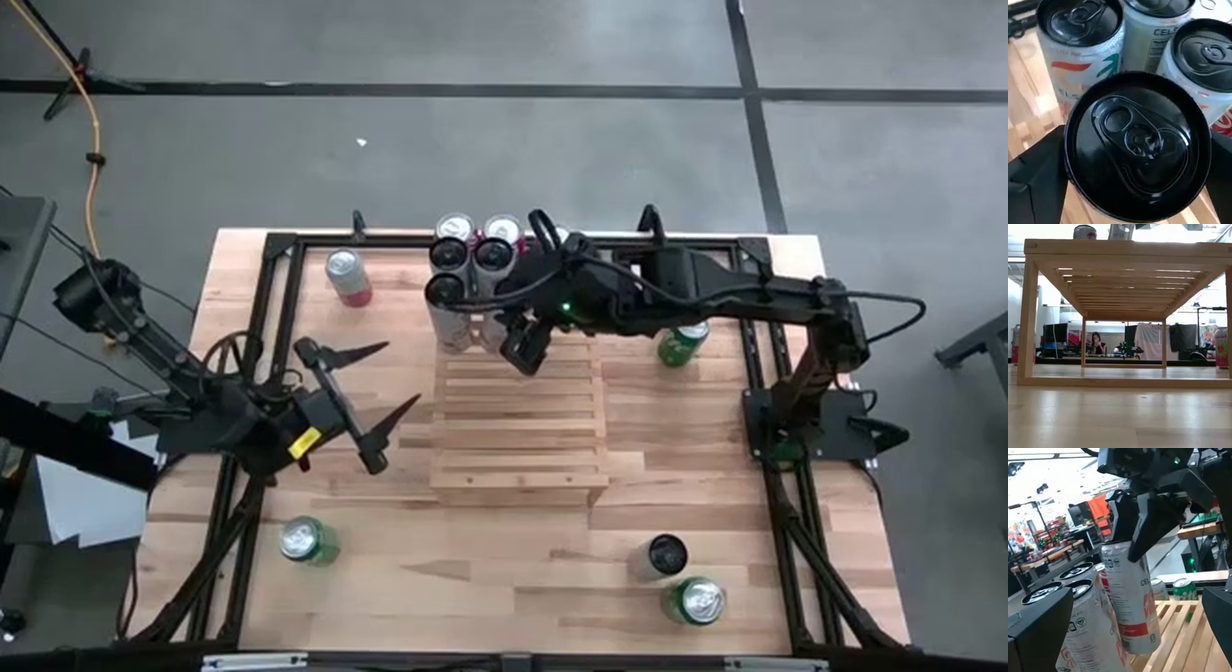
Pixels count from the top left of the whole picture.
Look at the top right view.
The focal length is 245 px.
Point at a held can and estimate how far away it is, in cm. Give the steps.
Location: (1136, 155)
Edges: (1064, 147), (1211, 147)
Span in the image = 1211 − 1064 = 147 px
Physical span ≈ 5.3 cm
Depth = focal length × physical span ÷ span in the image = 245 × 5.3 ÷ 147 = 8.8 cm
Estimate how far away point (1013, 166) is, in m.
0.068
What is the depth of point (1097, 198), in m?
0.081
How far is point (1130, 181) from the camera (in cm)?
8.2
